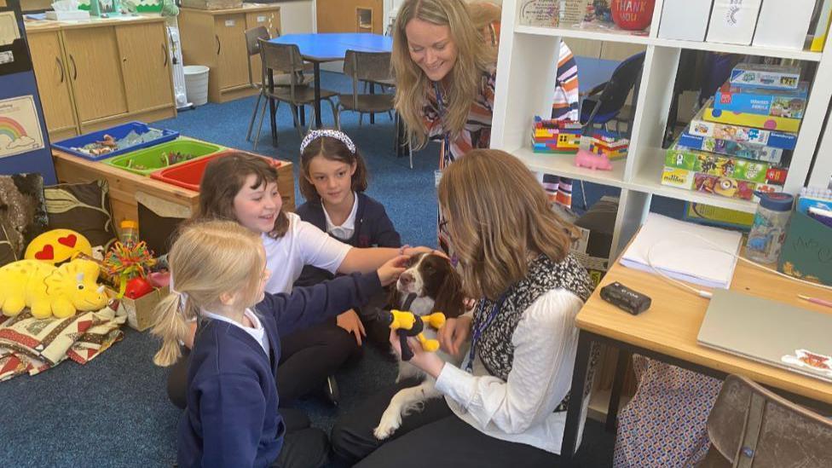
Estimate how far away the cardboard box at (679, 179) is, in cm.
171.8
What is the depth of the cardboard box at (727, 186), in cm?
166.8
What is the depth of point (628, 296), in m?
1.291
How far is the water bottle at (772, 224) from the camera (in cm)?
151.9
